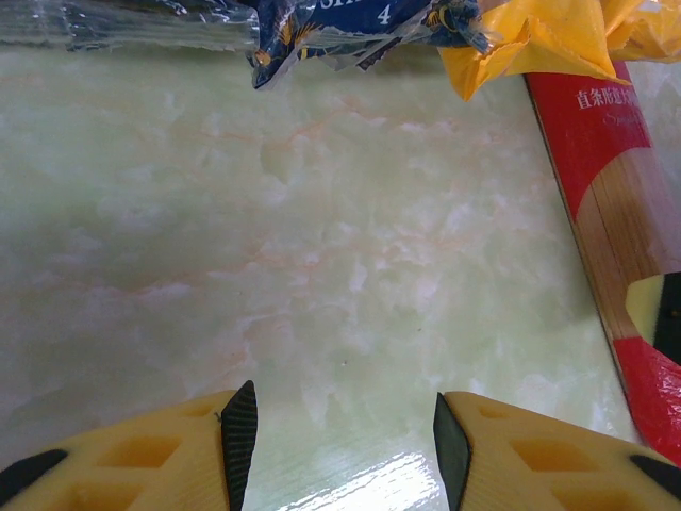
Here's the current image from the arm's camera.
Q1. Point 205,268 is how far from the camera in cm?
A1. 16.8 cm

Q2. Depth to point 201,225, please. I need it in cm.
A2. 17.1 cm

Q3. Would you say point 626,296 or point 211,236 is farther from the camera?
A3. point 626,296

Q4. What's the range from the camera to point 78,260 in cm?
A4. 15.0 cm

